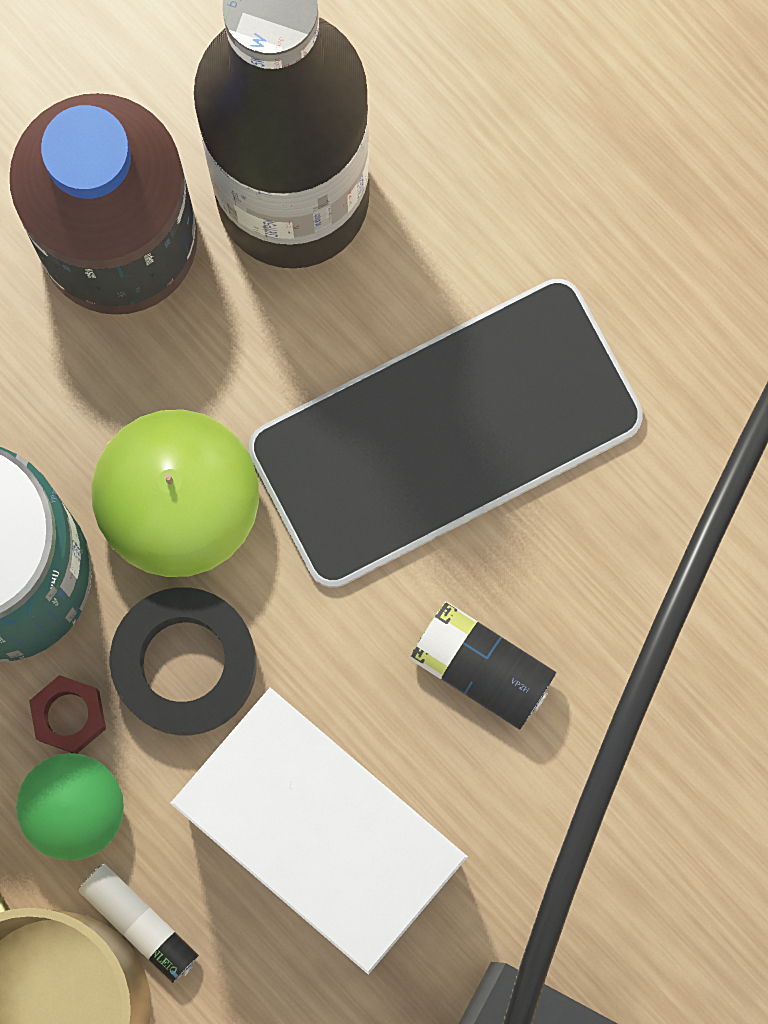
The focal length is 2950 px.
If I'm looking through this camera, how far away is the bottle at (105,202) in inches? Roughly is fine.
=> 41 inches
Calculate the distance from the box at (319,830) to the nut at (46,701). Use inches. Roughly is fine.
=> 6 inches
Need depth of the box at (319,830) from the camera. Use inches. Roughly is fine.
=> 40 inches
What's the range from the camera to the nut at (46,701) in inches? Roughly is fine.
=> 44 inches
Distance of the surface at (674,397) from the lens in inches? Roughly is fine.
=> 45 inches
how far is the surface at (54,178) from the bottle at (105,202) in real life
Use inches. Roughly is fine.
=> 1 inch
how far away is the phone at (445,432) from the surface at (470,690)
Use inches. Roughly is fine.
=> 4 inches
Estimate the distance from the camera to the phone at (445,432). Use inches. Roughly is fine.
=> 45 inches
